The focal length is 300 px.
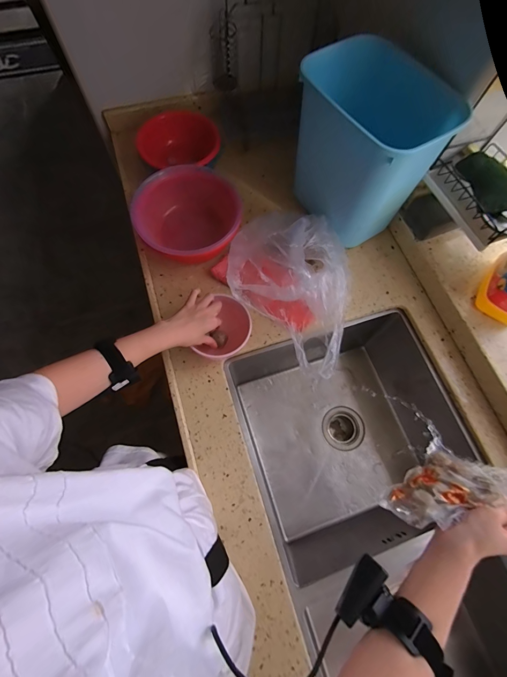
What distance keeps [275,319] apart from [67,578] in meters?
0.44

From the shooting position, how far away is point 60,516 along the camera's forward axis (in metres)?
0.24

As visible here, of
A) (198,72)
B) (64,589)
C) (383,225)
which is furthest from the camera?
(198,72)

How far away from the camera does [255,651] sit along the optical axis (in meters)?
0.46

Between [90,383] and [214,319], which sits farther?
[214,319]

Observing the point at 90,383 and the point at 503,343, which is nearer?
the point at 90,383

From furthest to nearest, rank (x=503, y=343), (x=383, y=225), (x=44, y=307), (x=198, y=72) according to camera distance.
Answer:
(x=44, y=307) > (x=198, y=72) > (x=383, y=225) > (x=503, y=343)

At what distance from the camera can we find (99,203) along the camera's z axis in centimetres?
189.9

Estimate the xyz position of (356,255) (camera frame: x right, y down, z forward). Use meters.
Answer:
(0.242, -0.195, 0.713)

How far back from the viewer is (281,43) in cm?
70.5

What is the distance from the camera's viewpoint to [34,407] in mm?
298

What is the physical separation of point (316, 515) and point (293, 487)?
3.07 inches

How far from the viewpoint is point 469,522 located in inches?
14.37

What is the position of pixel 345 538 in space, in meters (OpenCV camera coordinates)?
(0.187, 0.405, 0.616)

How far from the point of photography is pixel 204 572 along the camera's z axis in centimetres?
32.5

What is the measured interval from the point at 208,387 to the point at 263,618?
37.7 centimetres

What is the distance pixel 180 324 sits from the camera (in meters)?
0.49

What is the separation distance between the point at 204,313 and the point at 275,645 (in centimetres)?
52.7

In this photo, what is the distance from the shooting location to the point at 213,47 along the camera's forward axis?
2.335 ft

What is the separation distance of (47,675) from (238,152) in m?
0.91

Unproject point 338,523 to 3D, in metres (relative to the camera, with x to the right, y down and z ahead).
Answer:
(0.198, 0.431, 0.710)

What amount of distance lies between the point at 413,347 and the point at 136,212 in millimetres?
738

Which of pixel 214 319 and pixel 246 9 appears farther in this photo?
pixel 246 9
